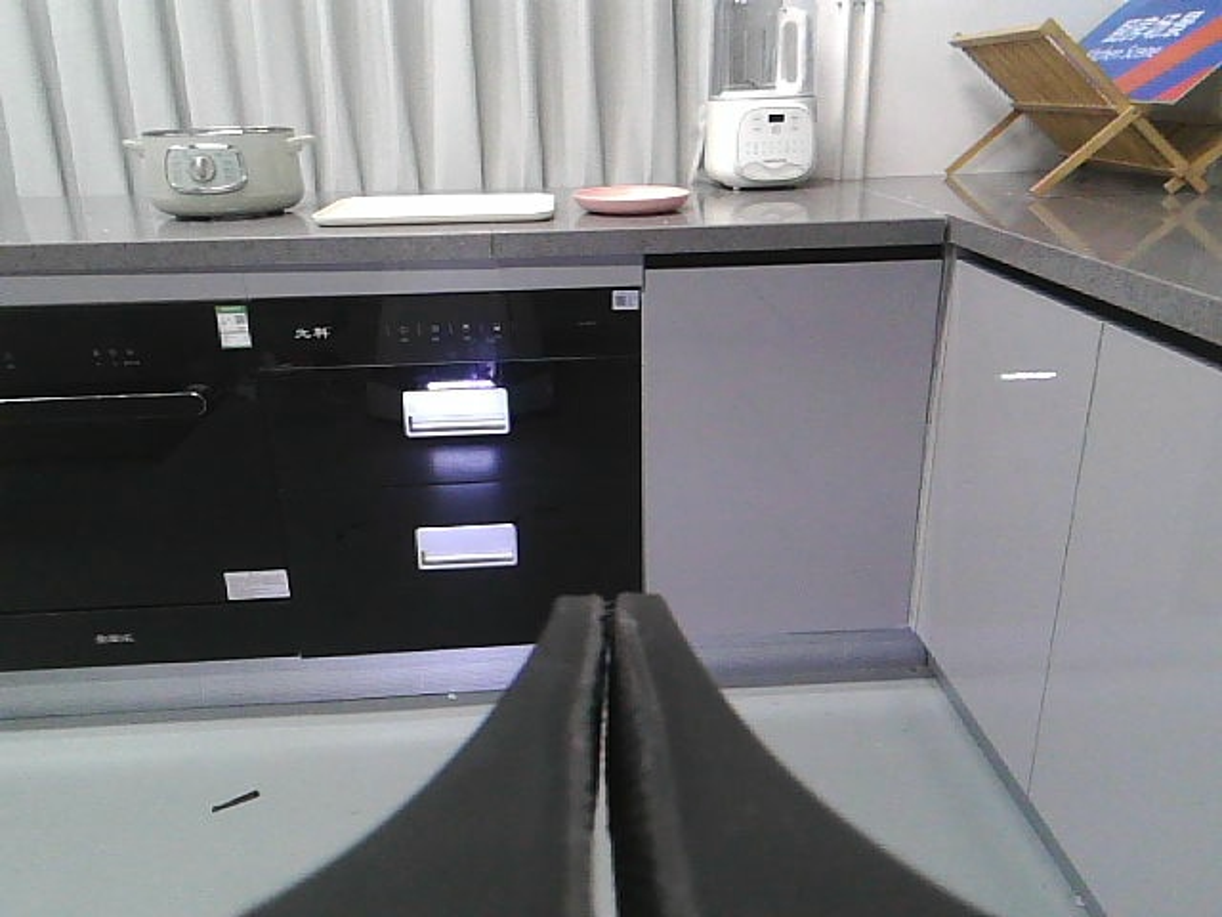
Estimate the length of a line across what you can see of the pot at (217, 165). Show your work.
True size ≈ 14.0 cm
Opposite edges: (217, 127), (217, 216)
Apparent size = 216 − 127 = 89 px
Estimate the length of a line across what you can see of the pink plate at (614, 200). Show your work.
True size ≈ 18.0 cm
Opposite edges: (575, 200), (686, 200)
Apparent size = 686 − 575 = 111 px
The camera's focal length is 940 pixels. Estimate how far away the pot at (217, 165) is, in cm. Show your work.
Depth = focal length × true size / apparent size = 940 × 14.0 / 89 = 147.9 cm
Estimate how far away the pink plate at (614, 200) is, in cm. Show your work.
Depth = focal length × true size / apparent size = 940 × 18.0 / 111 = 152.4 cm
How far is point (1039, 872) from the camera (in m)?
1.269
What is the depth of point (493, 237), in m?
1.386
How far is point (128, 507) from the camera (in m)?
1.503
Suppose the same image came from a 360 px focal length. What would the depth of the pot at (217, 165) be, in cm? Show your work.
Depth = focal length × true size / apparent size = 360 × 14.0 / 89 = 56.6 cm
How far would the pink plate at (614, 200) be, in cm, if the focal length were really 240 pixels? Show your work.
Depth = focal length × true size / apparent size = 240 × 18.0 / 111 = 38.9 cm
